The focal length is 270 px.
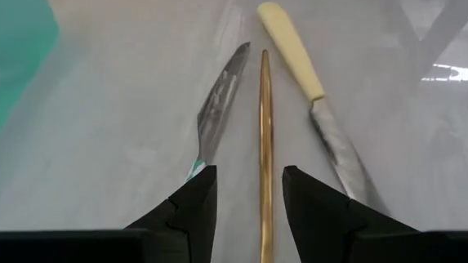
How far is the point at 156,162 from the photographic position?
0.490 feet

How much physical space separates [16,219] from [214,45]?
167mm

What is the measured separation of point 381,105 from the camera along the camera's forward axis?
174mm

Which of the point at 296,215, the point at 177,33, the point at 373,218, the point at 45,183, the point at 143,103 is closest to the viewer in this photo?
the point at 373,218

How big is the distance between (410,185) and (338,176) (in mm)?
38

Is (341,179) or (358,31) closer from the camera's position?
(341,179)

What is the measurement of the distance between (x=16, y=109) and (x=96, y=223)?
0.351 feet

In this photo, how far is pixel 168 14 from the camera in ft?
0.770

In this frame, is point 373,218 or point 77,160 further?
point 77,160

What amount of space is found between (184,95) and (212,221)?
0.108 meters

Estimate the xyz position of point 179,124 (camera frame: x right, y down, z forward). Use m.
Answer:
(-0.034, -0.005, 0.165)

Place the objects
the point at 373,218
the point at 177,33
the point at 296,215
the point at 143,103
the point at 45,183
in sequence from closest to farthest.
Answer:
the point at 373,218, the point at 296,215, the point at 45,183, the point at 143,103, the point at 177,33

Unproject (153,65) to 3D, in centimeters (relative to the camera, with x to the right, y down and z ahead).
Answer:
(-6.1, -4.9, 19.6)

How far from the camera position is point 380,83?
0.186m

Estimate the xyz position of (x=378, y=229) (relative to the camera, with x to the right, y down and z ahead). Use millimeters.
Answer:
(32, 22, 59)

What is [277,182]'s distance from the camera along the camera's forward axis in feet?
0.470

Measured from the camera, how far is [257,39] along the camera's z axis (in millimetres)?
214

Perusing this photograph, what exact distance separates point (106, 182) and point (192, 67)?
10.0 centimetres

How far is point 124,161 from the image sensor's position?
14.9 centimetres

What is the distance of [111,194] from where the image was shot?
138 millimetres

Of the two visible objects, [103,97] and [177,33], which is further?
[177,33]

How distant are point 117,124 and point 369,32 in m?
0.207

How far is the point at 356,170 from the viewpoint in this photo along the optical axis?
0.147m
